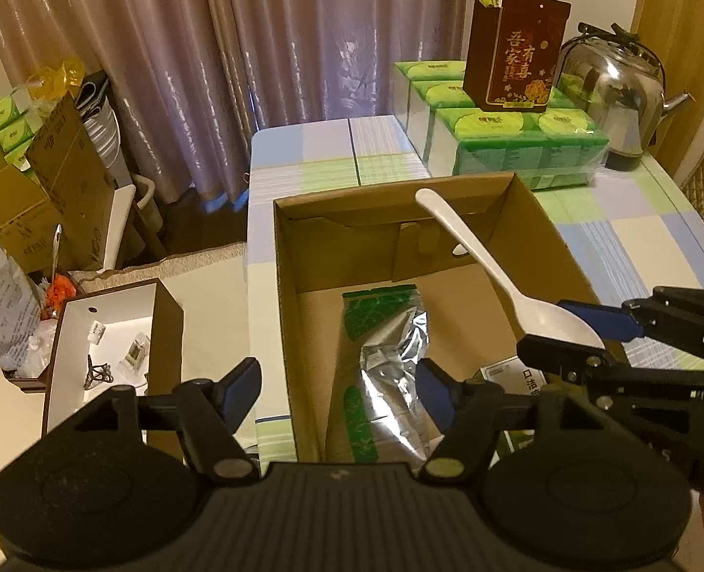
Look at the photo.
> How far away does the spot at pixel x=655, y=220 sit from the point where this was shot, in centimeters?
43.6 cm
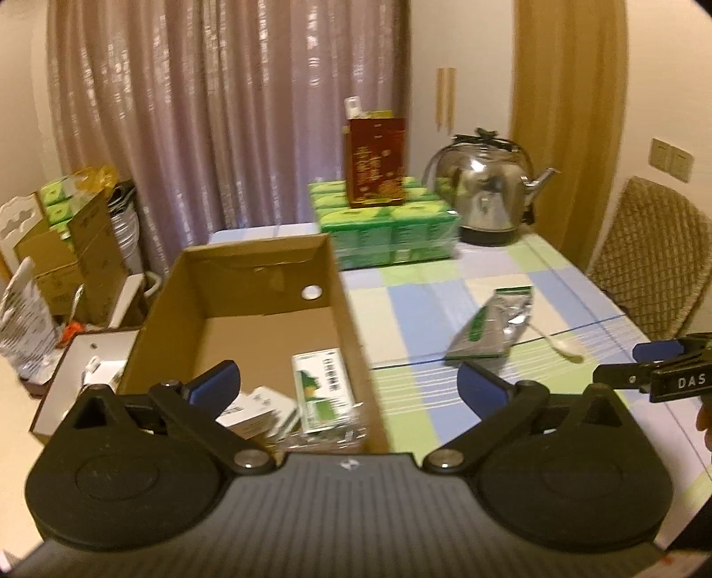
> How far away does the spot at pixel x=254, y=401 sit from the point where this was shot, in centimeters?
32.5 cm
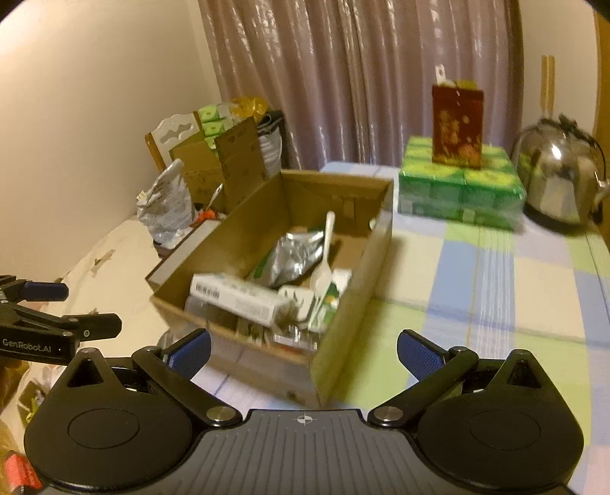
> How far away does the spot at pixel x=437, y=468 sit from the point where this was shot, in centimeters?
3.9 cm
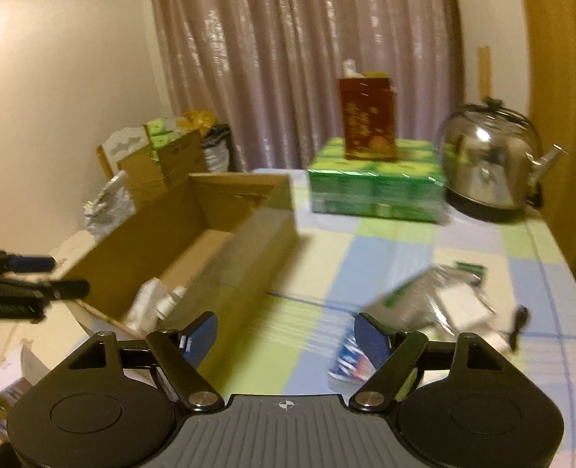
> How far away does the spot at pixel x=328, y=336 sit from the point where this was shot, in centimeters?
33.9 cm
